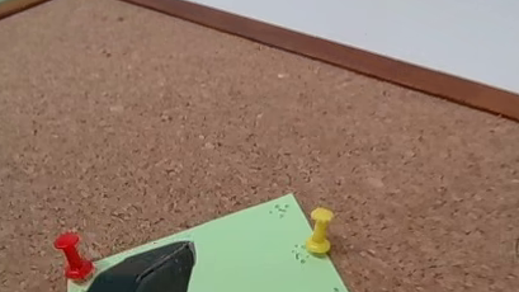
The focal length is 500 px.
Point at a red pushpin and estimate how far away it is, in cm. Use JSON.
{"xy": [74, 255], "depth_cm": 14.3}
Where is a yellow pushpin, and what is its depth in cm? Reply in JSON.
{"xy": [320, 230], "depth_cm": 14.8}
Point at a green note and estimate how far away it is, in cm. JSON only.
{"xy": [220, 291], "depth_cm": 14.3}
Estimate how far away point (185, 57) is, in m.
0.250
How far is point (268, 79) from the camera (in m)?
0.231
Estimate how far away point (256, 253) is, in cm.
15.3
